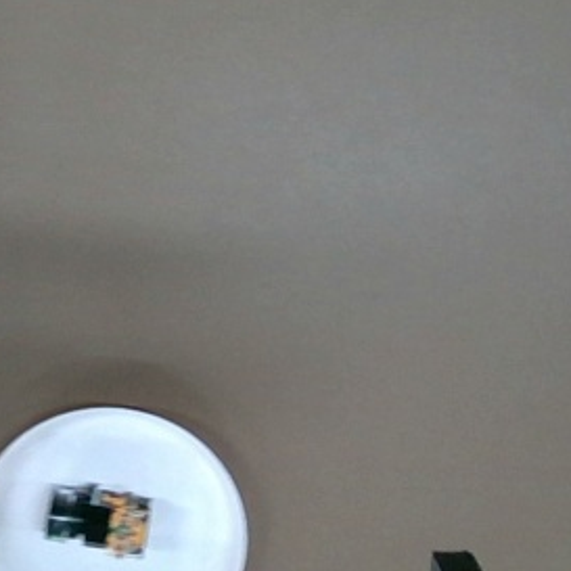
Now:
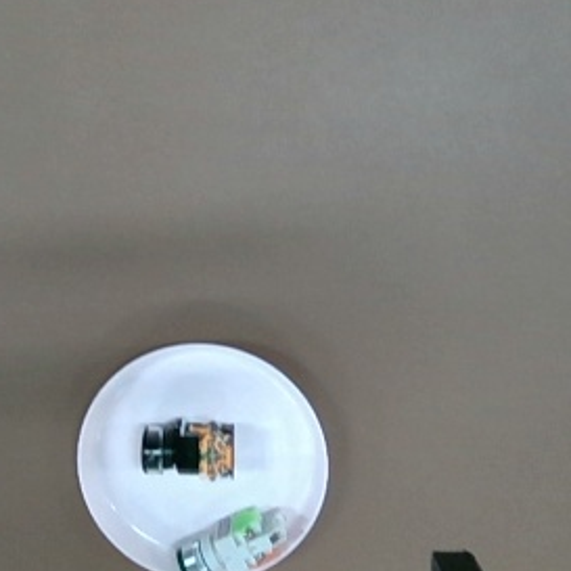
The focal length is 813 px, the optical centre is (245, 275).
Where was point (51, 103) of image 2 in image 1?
[13, 125]
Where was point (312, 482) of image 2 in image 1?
[224, 570]
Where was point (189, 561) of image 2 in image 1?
out of view
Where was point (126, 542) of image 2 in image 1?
out of view
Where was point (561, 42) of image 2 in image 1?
[546, 162]
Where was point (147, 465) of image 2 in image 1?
[50, 531]
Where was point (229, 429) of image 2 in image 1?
[145, 504]
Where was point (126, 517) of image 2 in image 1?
out of view
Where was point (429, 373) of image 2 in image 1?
[363, 473]
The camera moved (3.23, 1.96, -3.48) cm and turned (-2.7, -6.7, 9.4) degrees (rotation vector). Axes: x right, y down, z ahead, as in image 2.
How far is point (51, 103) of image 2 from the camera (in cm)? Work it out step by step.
In image 1: (13, 125)
Lens distortion: small
Corrected for the turn = (13, 125) rotated by (2.7, 6.7, -9.4) degrees = (87, 122)
Disparity in x = 87 - 51 = 36 px
Pixels from centre = 87 - 245 = -158 px
Depth = (focal length · move right - pixels from centre · move ahead) / disparity = (813 · 3.23 - (-158) · (-3.48)) / 36 = (2625.99 - 549.84) / 36 = 2076.15 / 36 = 57.7 cm
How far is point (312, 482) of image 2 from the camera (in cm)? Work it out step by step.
In image 1: (224, 570)
Lens distortion: small
Corrected for the turn = (224, 570) rotated by (2.7, 6.7, -9.4) degrees = (364, 521)
Disparity in x = 364 - 312 = 52 px
Pixels from centre = 364 - 245 = 119 px
Depth = (focal length · move right - pixels from centre · move ahead) / disparity = (813 · 3.23 - 119 · (-3.48)) / 52 = (2625.99 - (-414.12)) / 52 = 3040.11 / 52 = 58.5 cm
